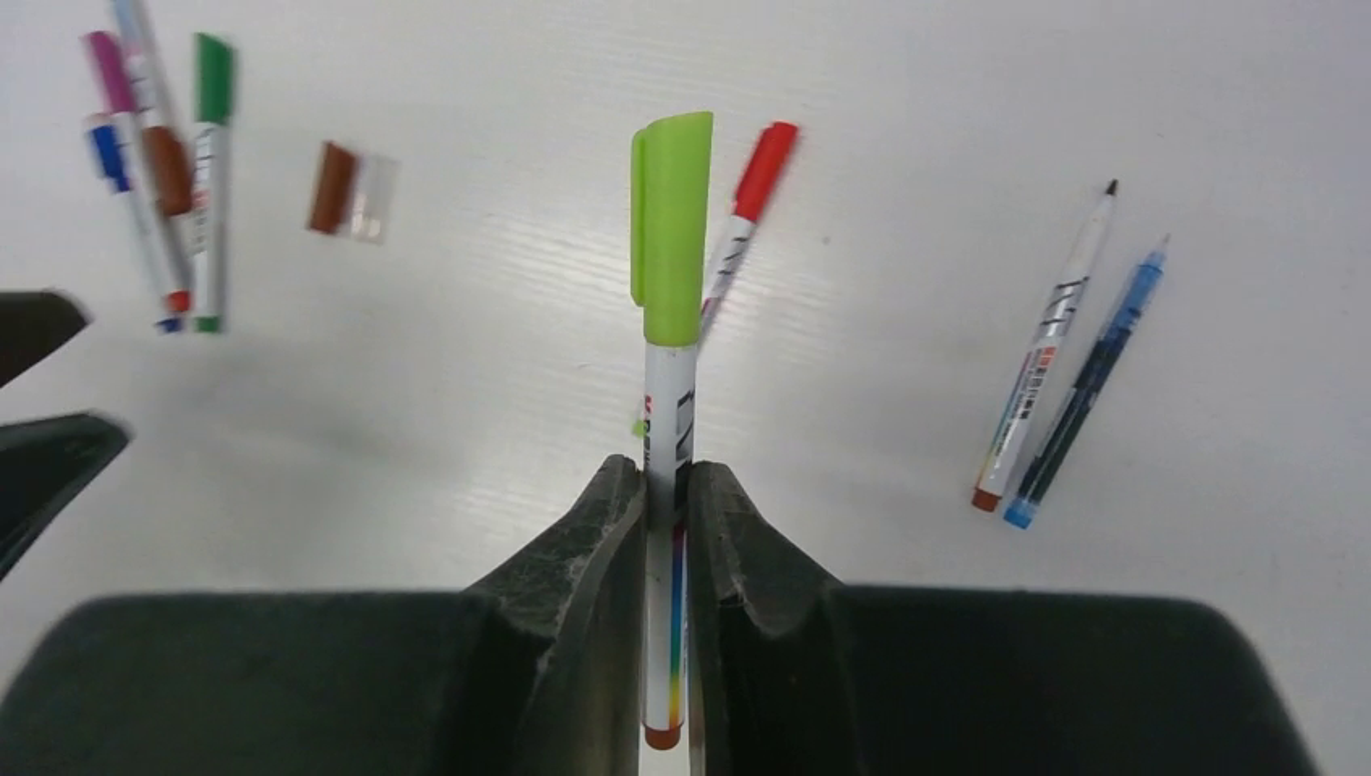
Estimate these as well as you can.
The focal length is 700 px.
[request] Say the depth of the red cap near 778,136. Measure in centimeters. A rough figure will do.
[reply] Around 28 cm
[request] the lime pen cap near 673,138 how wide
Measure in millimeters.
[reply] Around 13 mm
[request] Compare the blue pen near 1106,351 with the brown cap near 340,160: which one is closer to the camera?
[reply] The blue pen
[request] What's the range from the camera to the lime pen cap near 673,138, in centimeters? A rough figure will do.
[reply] Around 12 cm
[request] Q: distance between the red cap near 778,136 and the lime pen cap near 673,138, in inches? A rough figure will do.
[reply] Around 7 in
